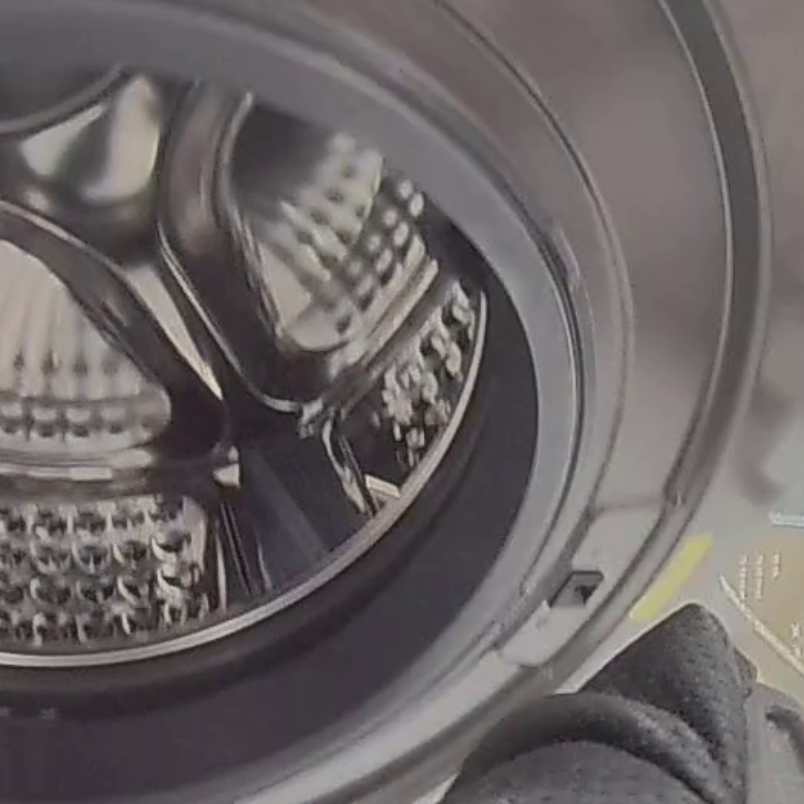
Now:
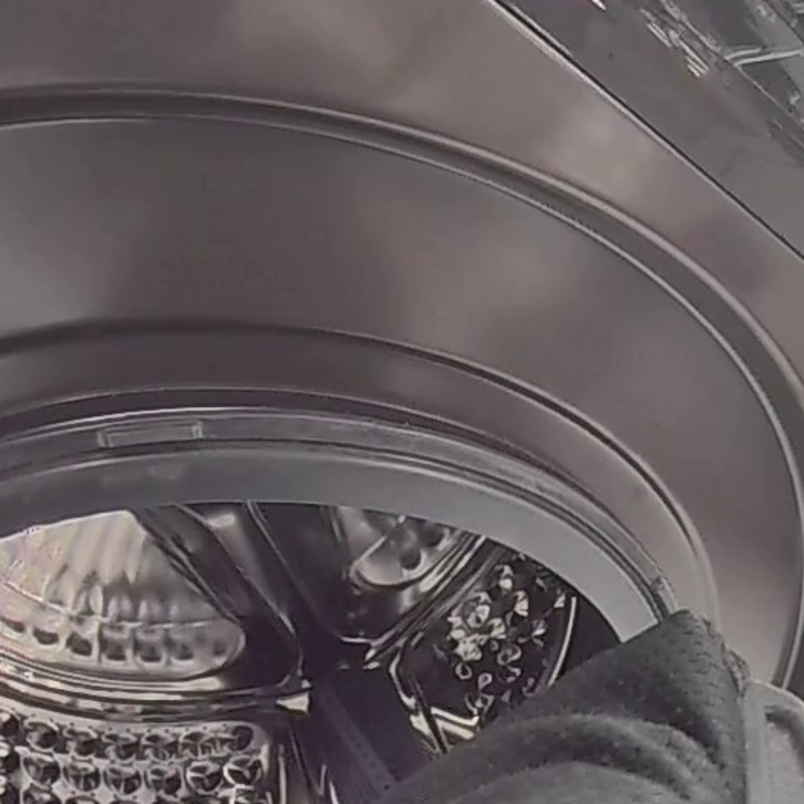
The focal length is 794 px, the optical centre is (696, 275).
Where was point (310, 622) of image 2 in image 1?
[238, 388]
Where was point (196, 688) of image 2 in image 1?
[125, 463]
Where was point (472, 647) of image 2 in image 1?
[404, 407]
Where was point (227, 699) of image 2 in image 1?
[156, 472]
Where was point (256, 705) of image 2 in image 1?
[186, 478]
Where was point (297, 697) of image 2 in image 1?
[227, 468]
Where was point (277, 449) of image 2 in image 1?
out of view
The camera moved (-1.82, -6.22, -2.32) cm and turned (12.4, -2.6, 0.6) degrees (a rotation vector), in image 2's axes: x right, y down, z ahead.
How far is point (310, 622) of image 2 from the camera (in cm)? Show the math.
Same point in image 1: (238, 388)
Lens distortion: too large to triangulate
Estimated depth ≈ 51.8 cm
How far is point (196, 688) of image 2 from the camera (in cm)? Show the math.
Same point in image 1: (125, 463)
Lens distortion: too large to triangulate
Estimated depth ≈ 46.0 cm
